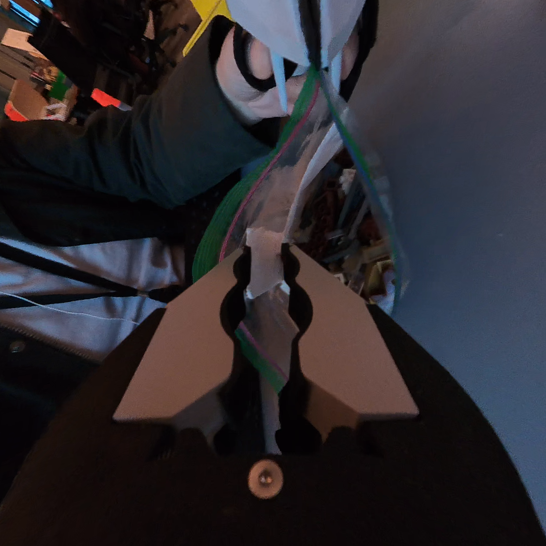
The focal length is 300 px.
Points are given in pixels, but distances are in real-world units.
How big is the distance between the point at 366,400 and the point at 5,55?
754.7 cm

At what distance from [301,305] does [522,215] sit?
0.149 metres

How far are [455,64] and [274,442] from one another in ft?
1.033

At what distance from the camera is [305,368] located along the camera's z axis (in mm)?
74

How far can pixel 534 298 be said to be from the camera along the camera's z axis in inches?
6.00

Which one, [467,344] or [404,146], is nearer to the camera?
[467,344]

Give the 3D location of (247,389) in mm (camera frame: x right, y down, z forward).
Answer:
(-22, 100, 253)

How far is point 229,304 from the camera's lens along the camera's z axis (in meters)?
0.099

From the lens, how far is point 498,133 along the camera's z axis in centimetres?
18.4

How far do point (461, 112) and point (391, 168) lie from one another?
0.054 metres

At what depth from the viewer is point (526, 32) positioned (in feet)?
0.619

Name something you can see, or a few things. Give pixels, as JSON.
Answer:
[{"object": "clear zip bag", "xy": [303, 165]}]

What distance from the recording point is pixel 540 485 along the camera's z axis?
13.4 centimetres

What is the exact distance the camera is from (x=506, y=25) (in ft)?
0.649

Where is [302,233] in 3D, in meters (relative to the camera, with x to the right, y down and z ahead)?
(0.024, -0.033, 0.244)

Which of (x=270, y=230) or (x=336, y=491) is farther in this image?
(x=270, y=230)

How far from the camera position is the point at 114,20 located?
2.574m
